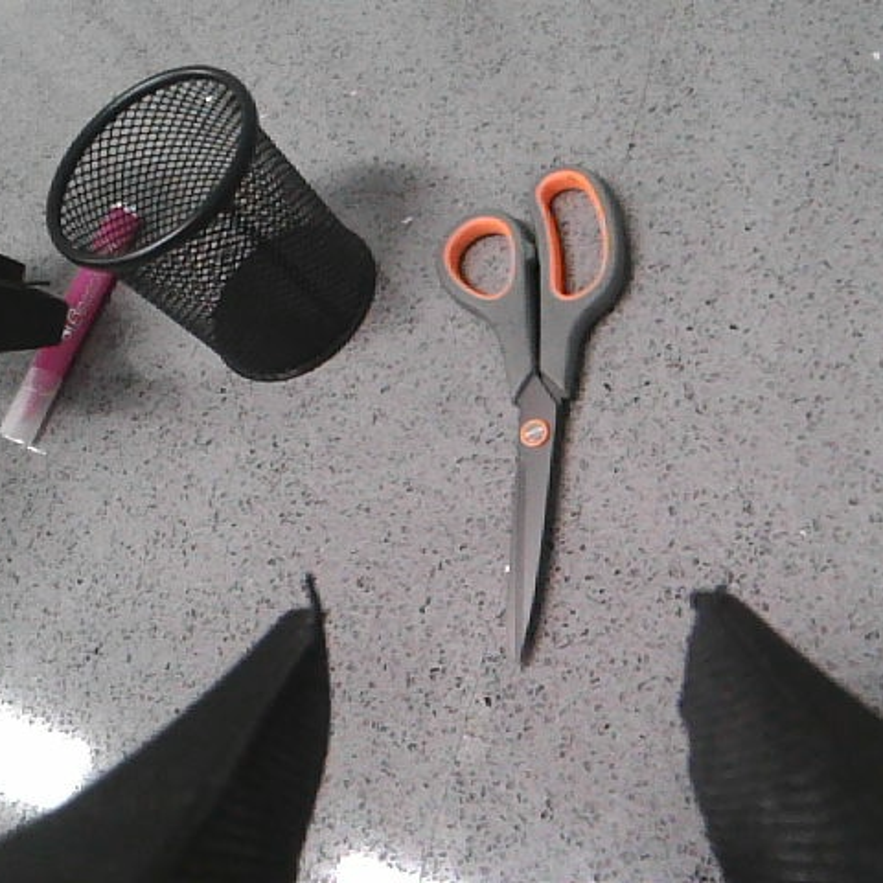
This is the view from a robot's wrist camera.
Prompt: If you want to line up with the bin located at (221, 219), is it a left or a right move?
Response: Left

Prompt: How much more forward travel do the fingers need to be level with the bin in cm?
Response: 21.9 centimetres

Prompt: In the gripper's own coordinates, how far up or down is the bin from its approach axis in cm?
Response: 2.7 centimetres up

